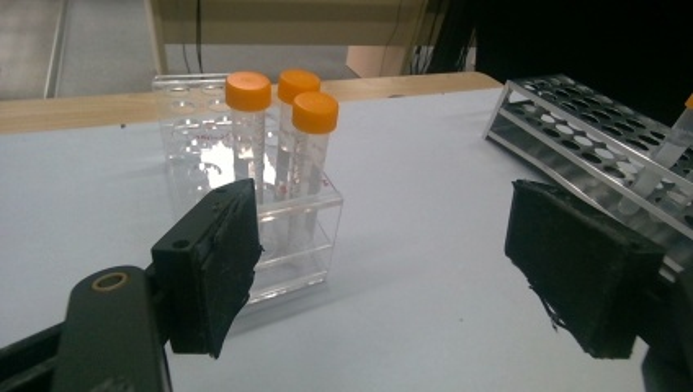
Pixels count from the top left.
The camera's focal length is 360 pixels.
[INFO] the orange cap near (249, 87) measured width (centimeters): 2.0
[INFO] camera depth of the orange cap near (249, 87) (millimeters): 160
